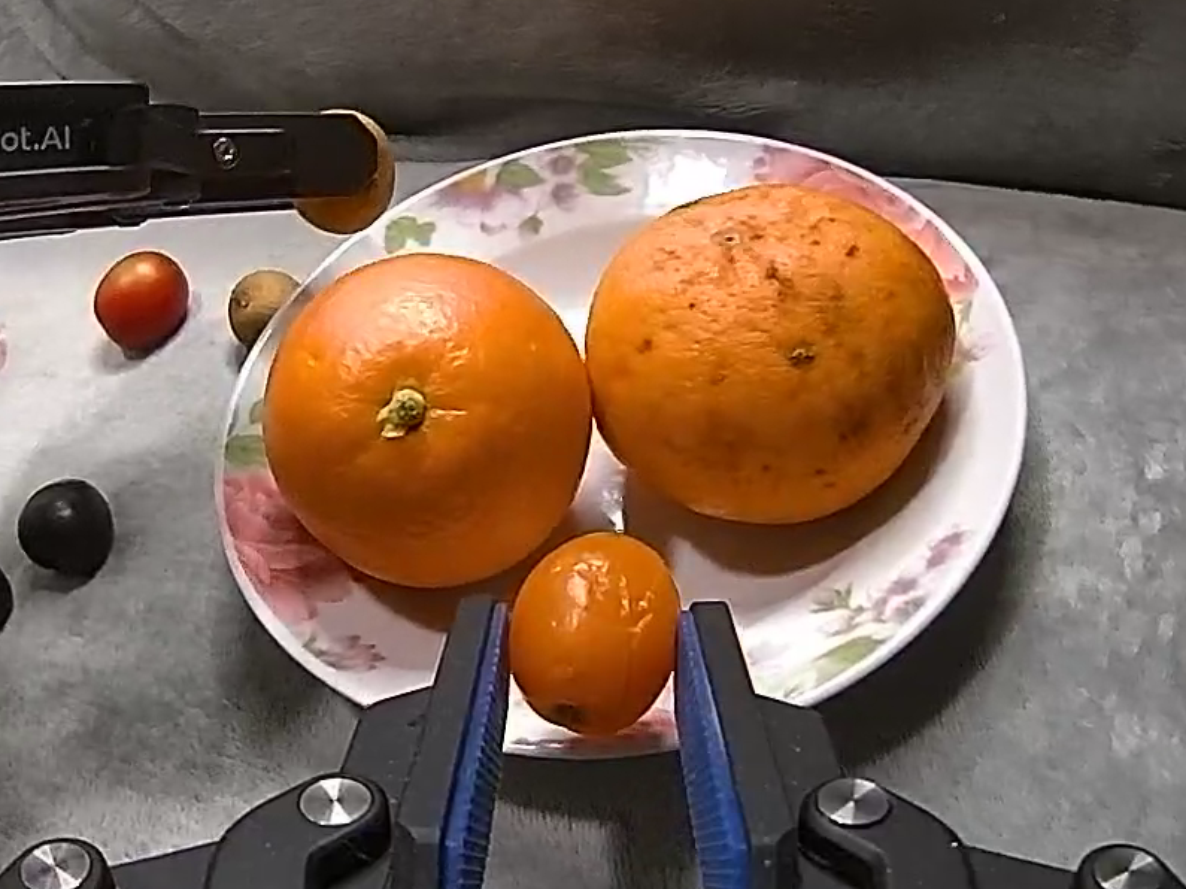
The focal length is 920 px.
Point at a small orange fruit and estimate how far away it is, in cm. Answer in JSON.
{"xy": [591, 630], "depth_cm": 11.7}
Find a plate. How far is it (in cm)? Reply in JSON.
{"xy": [988, 407], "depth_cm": 17.4}
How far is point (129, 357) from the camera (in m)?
0.29
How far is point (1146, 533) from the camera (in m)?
0.17
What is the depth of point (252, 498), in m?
0.19
